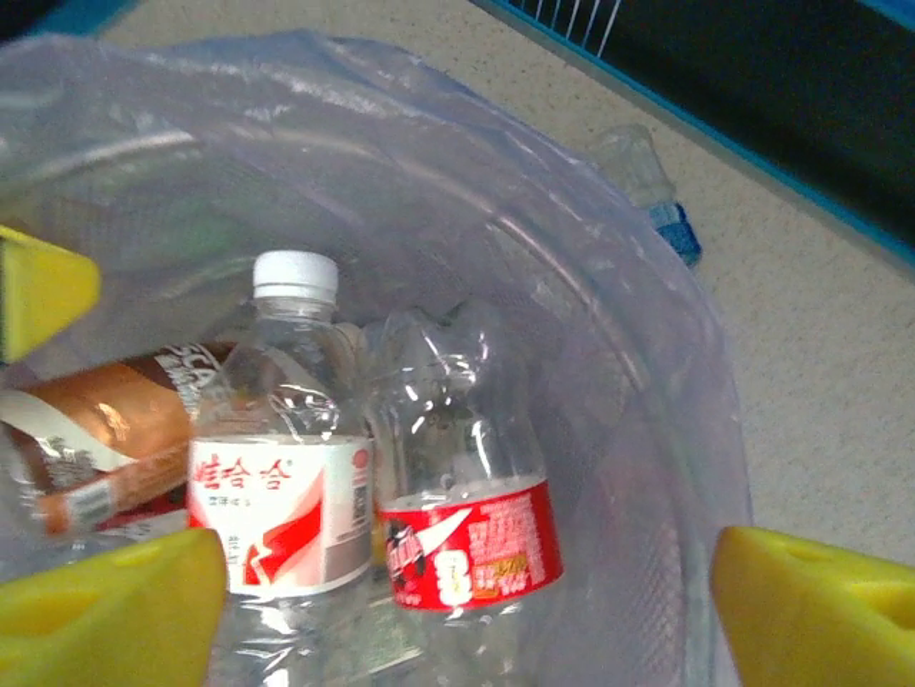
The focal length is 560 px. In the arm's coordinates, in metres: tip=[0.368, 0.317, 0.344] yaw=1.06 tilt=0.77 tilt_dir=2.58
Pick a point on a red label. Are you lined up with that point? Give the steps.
Red label: pixel (478, 554)
Where the gripper would land if it went straight down: (453, 545)
Error right in the image ≈ 0.008 m
Error up in the image ≈ -0.002 m
Image right, in the arm's axes = (cos(yaw), sin(yaw)) = (cos(1.06), sin(1.06)) = (0.489, 0.872)
Image up, in the arm's axes = (-sin(yaw), cos(yaw)) = (-0.872, 0.489)
Move = error right × image right + error up × image up = 0.008 × (0.489, 0.872) + (-0.002) × (-0.872, 0.489) = (0.006, 0.006) m
Target = tip + move = (0.368, 0.317) + (0.006, 0.006) = (0.374, 0.323) m
Distance to move = √(0.006² + 0.006²) = 0.008 m
Lined up (within 0.02 m)? 0.008 < 0.02, so yes
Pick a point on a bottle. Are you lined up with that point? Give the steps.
Bottle: pixel (280, 447)
Where the gripper would land if it went straight down: (453, 545)
Error right in the image ≈ -0.057 m
Error up in the image ≈ 0.031 m
Image right, in the arm's axes = (cos(yaw), sin(yaw)) = (cos(1.06), sin(1.06)) = (0.489, 0.872)
Image up, in the arm's axes = (-sin(yaw), cos(yaw)) = (-0.872, 0.489)
Move = error right × image right + error up × image up = -0.057 × (0.489, 0.872) + 0.031 × (-0.872, 0.489) = (-0.055, -0.035) m
Target = tip + move = (0.368, 0.317) + (-0.055, -0.035) = (0.313, 0.282) m
Distance to move = √((-0.055)² + (-0.035)²) = 0.065 m
Lined up (within 0.02 m)? 0.065 ≥ 0.02, so no
